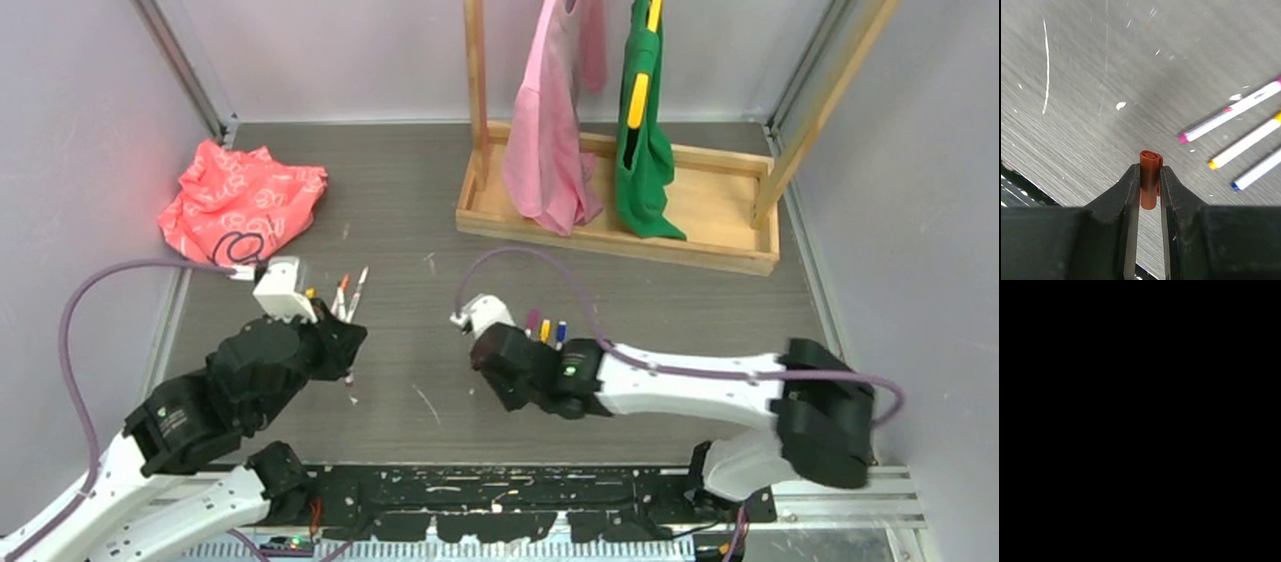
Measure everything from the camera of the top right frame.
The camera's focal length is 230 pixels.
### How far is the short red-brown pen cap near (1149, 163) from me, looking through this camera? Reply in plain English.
The estimated depth of the short red-brown pen cap near (1149, 163) from the camera is 137mm.

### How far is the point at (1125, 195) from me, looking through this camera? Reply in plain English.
The estimated depth of the point at (1125, 195) from the camera is 92mm.

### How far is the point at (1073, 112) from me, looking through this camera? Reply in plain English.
The estimated depth of the point at (1073, 112) from the camera is 215mm.

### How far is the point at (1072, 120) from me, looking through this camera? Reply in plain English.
The estimated depth of the point at (1072, 120) from the camera is 217mm.

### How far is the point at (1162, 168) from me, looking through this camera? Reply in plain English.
The estimated depth of the point at (1162, 168) from the camera is 133mm.

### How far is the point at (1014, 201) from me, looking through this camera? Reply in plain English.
The estimated depth of the point at (1014, 201) from the camera is 233mm.

